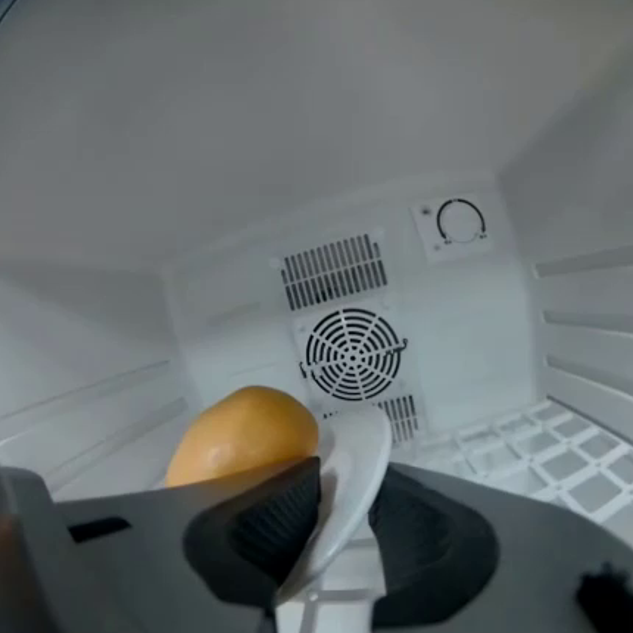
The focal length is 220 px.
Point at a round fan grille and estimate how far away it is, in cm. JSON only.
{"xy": [352, 352], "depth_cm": 18.5}
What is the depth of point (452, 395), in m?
0.189
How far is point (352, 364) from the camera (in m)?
0.188
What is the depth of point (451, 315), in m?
0.177
